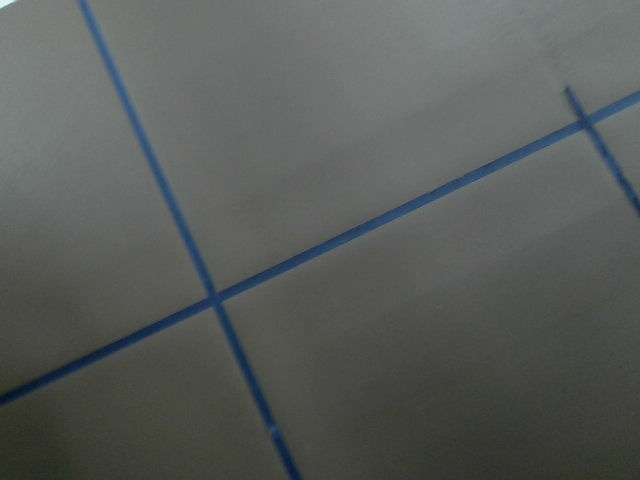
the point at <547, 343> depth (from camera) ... 41.7 centimetres
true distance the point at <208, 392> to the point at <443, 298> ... 23.3 centimetres
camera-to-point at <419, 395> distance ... 41.7 centimetres
